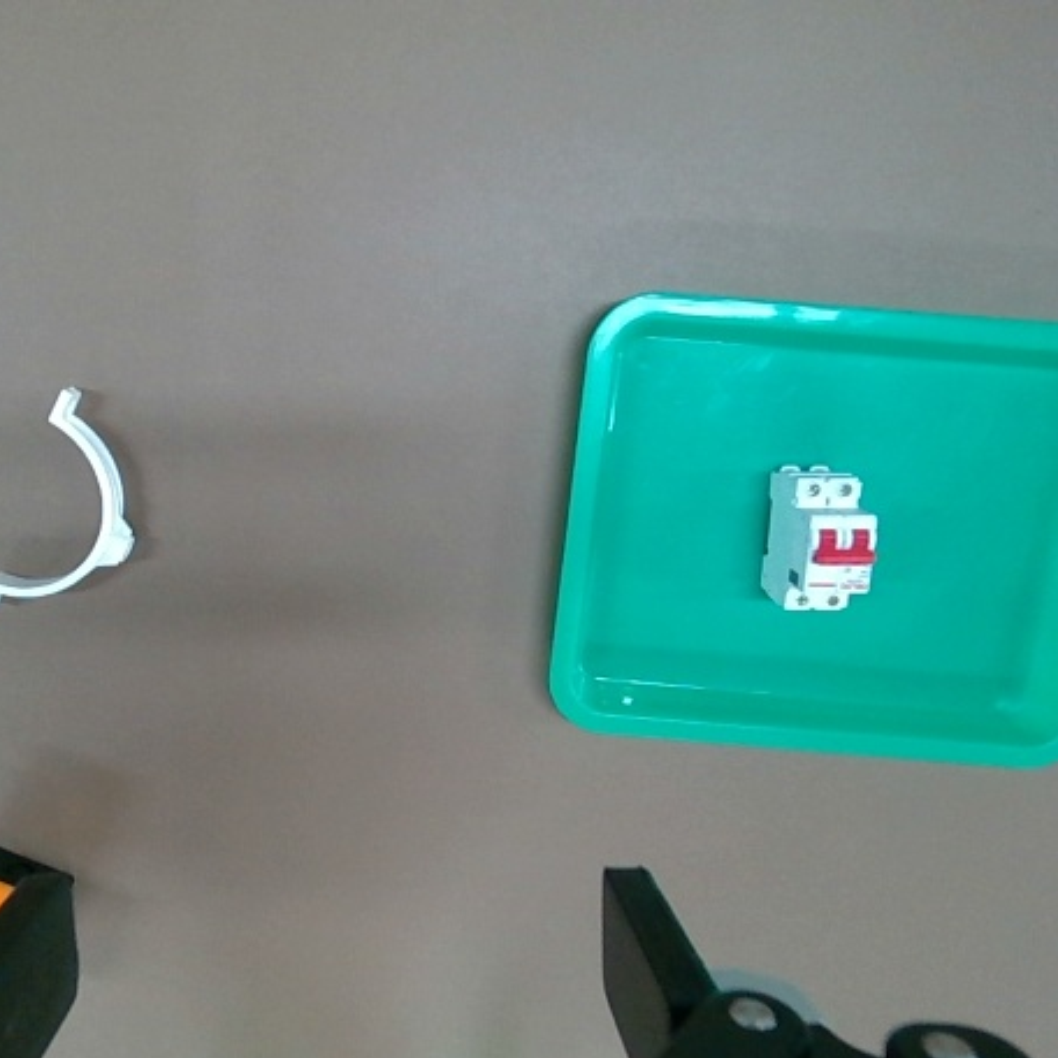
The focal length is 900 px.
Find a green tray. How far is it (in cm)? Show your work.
Location: (982, 430)
Endpoints: (832, 751), (866, 309)
Size in the image = √((866 − 832)² + (751 − 309)²) = 443 px
Real size ≈ 26.5 cm
Distance = focal length × real size / size in the image = 900 × 26.5 / 443 = 53.8 cm
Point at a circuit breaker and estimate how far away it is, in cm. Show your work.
Location: (822, 534)
Endpoints: (819, 467), (819, 609)
Size in the image = 609 − 467 = 142 px
Real size ≈ 8.0 cm
Distance = focal length × real size / size in the image = 900 × 8.0 / 142 = 50.7 cm
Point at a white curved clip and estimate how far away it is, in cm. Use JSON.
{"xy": [117, 539], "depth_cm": 54.9}
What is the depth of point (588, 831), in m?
0.604
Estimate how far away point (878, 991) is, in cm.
62.5
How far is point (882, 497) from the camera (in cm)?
54.0
